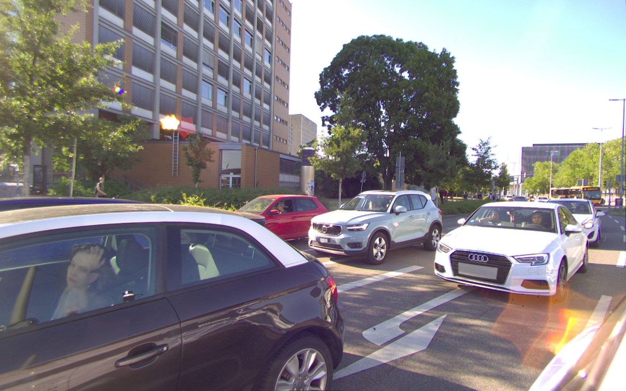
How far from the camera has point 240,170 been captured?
27240mm

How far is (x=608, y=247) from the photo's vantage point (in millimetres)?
9355

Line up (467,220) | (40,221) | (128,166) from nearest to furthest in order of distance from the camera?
(40,221)
(467,220)
(128,166)

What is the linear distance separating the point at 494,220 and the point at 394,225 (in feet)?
6.66

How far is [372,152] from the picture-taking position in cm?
3540

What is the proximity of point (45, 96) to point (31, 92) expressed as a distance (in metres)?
0.72

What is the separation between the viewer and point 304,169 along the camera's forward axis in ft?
73.6

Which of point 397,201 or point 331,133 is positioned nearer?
point 397,201

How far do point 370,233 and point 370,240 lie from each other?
152 millimetres

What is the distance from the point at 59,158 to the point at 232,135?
83.7 ft

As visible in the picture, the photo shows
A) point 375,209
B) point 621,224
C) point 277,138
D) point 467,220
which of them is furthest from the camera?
point 277,138

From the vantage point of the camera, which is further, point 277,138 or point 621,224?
point 277,138

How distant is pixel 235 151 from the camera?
2985 cm

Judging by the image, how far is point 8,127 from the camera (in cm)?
822

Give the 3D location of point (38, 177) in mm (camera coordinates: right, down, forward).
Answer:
(-20121, -1010, 24096)

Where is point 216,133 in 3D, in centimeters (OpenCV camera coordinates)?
(-1246, -761, 4357)

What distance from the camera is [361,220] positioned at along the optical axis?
22.7ft

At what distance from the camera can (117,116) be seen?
25684 mm

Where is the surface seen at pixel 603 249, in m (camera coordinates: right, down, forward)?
(8.25, 1.55, 9.07)

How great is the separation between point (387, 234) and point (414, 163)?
90.1ft

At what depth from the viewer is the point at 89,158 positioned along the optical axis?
25131mm

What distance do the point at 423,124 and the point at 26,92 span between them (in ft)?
102

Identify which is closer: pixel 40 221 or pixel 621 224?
pixel 40 221
